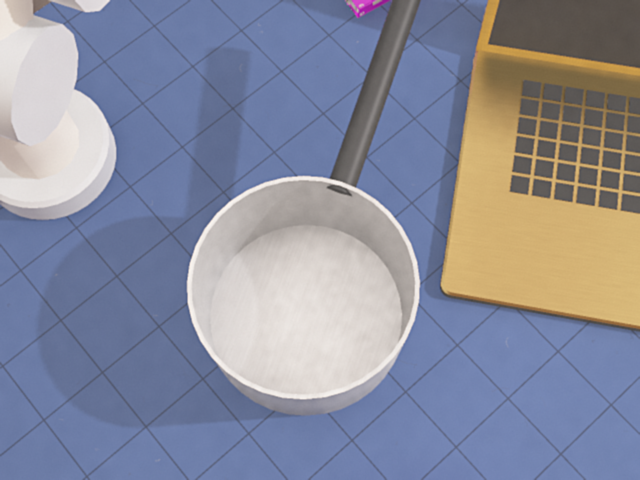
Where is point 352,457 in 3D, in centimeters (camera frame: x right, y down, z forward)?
(2.6, 17.2, 69.5)

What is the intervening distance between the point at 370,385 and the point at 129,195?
274 mm

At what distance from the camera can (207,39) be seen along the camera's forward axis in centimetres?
82.4

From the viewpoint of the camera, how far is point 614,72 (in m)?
0.796

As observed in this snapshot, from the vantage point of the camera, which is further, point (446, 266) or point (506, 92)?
point (506, 92)

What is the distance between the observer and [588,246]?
74.0cm

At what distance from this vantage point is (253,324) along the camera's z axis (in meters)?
0.727

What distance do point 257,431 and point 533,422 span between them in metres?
0.221

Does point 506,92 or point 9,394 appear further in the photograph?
point 506,92

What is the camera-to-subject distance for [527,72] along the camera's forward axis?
797mm

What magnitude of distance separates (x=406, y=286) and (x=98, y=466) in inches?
11.06

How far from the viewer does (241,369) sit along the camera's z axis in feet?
2.345

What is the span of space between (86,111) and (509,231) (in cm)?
37.7

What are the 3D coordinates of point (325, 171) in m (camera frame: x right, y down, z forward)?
(0.005, -0.061, 0.778)

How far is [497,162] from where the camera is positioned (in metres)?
0.767

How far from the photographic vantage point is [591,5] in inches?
29.22

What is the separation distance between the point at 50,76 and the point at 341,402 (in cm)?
32.1

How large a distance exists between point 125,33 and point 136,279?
243 millimetres

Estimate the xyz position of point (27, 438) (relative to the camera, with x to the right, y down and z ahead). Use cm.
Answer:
(-23.3, 15.8, 70.1)

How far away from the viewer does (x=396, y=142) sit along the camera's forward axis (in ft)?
2.583

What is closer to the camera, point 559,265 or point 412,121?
point 559,265
